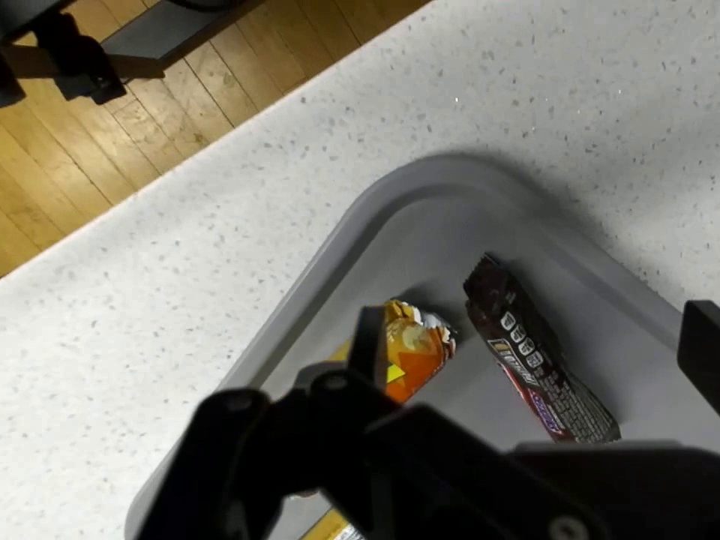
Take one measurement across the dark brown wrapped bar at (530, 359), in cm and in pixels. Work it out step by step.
Real size: about 3.1 cm
Endpoints: (507, 376), (557, 341)
Size in pixels = sqrt((557 - 507)^2 + (376 - 341)^2) = 61 px
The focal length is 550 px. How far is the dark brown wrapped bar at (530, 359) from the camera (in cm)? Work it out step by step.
Depth = focal length * real size / size in pixels = 550 * 3.1 / 61 = 28.0 cm
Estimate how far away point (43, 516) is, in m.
0.31
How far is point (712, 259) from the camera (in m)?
0.30
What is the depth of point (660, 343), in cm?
31.3
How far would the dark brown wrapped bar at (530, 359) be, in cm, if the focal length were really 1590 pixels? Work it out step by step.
Depth = focal length * real size / size in pixels = 1590 * 3.1 / 61 = 80.8 cm
